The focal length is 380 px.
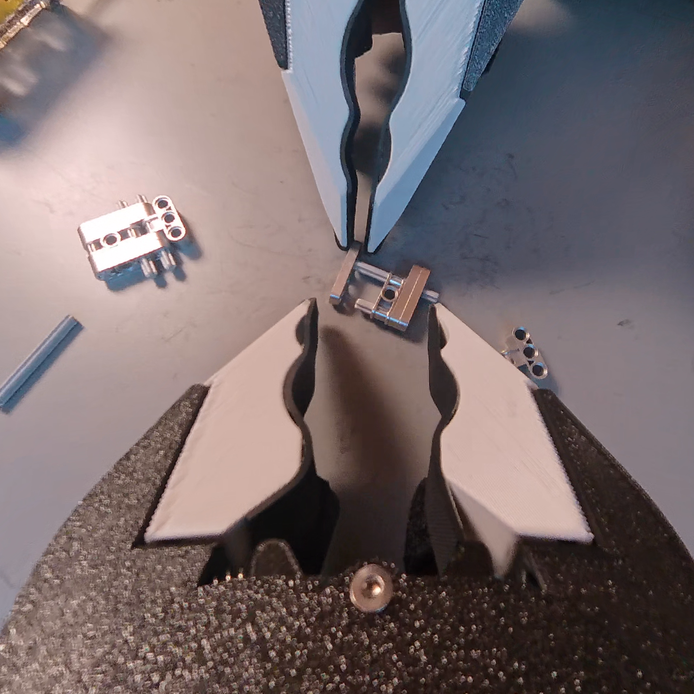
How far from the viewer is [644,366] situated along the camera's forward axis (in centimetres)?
15.2

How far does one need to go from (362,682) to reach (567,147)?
232 mm

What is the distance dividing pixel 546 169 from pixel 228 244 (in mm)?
160

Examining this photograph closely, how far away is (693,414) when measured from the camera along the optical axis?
14.6 cm

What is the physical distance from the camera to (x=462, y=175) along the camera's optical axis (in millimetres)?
183

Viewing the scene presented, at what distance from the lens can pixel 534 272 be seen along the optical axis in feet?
0.55

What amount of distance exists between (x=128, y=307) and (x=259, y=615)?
0.15 meters

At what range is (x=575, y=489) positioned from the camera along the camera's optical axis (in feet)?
0.22

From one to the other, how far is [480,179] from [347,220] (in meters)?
0.08

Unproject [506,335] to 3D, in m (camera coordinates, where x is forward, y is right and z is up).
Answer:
(0.158, 0.070, 0.005)

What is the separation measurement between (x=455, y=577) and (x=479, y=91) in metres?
0.23

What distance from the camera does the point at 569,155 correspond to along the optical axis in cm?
18.7

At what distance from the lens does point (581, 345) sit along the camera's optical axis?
0.512ft

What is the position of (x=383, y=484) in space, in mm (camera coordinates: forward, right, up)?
(141, 15, -52)

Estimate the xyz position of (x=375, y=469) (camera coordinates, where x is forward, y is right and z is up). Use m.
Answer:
(0.143, 0.012, -0.047)

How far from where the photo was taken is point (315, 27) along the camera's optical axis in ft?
0.41

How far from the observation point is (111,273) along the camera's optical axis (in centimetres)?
16.5

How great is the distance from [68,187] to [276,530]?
0.19m
